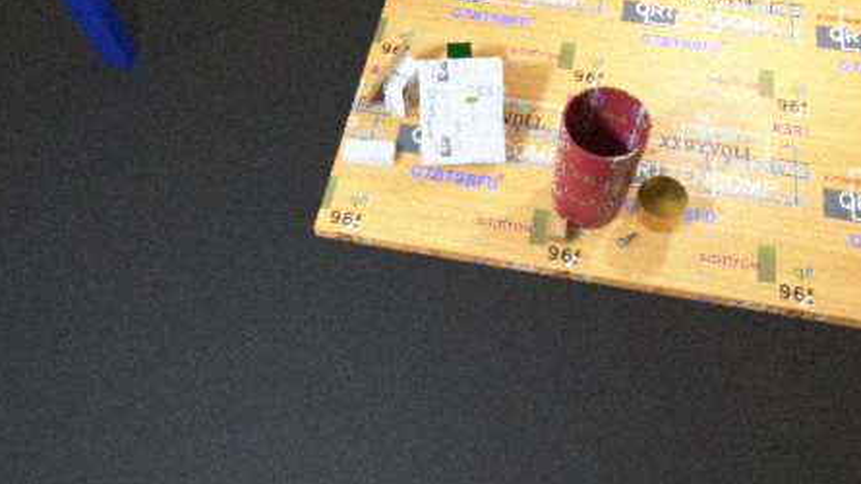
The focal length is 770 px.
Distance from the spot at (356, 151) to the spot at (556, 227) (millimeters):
345mm
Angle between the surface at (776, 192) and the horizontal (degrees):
0°
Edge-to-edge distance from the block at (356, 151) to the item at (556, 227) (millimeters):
267mm
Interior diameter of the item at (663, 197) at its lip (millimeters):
76mm
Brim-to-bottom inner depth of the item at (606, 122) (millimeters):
209mm
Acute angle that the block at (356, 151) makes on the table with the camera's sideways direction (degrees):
6°
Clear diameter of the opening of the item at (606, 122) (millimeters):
114mm
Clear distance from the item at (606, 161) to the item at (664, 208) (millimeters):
12mm
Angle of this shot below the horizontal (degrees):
64°
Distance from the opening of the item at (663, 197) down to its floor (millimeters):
54mm
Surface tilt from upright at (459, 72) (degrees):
54°
